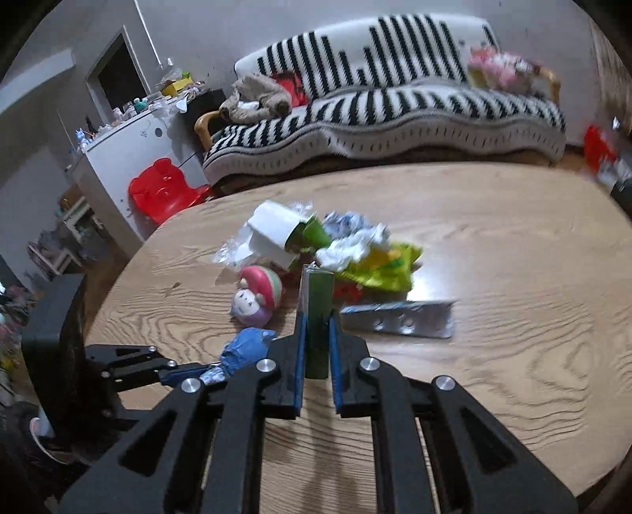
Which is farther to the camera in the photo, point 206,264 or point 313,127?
point 313,127

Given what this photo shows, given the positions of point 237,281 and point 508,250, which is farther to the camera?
point 237,281

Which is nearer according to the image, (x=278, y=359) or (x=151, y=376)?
(x=278, y=359)

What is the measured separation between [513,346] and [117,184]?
149.3 centimetres

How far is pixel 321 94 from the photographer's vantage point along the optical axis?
1.09m

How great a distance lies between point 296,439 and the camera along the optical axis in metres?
0.17

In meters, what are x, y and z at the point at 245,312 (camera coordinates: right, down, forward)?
(-0.075, 0.055, 0.242)

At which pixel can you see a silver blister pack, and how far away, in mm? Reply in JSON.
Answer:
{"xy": [399, 320], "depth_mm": 215}

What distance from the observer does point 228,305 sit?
11.98 inches

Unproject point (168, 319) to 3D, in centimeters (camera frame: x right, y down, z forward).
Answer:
(-23.3, 9.4, 31.9)

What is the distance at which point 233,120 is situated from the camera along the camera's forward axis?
1017 mm

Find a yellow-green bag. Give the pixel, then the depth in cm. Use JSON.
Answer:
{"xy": [387, 265], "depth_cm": 21.5}

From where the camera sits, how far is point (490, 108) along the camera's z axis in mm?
565

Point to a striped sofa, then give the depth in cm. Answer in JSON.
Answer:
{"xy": [395, 106], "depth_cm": 70.7}

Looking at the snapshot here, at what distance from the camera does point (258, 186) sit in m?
1.02

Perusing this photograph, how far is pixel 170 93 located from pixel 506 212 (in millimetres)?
1918

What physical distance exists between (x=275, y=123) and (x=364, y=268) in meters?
0.90

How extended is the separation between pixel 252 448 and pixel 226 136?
1284 mm

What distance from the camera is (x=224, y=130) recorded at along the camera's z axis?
1.06m

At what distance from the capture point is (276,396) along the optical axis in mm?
67
